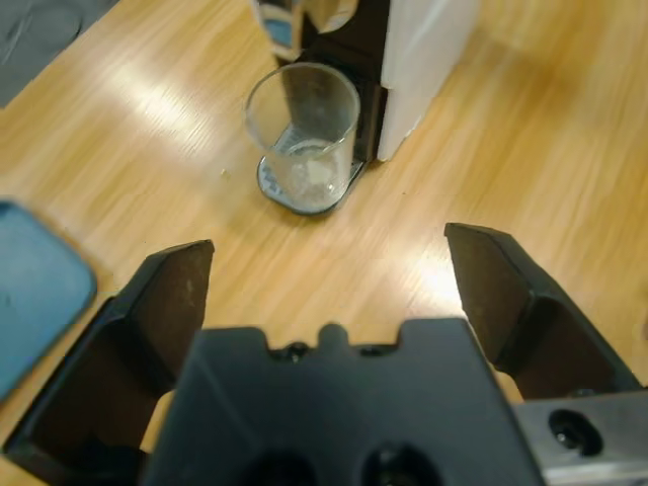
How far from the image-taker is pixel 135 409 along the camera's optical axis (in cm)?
7.7

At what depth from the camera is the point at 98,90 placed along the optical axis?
336 millimetres

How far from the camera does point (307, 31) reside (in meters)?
0.173

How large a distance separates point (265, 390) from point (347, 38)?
196 mm

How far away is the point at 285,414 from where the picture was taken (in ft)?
0.146

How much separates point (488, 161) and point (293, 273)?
0.224 meters

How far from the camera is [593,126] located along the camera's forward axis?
308 millimetres

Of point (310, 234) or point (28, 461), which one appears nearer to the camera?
point (28, 461)

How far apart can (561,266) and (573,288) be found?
21 mm

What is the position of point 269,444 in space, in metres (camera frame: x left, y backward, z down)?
(0.008, -0.042, 0.025)

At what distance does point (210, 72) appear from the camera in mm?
340

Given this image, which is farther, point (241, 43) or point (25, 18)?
point (25, 18)

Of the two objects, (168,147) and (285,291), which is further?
(168,147)

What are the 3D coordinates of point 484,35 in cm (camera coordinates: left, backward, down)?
(-17.8, -34.5, -26.3)

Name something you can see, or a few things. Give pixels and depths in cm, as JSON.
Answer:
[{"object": "tumbler", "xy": [302, 128], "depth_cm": 27.4}, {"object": "coffee", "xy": [311, 175], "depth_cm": 21.2}]

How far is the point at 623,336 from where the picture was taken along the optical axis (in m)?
0.254

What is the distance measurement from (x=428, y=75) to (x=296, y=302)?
22.5 cm

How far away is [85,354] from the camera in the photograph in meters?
0.063
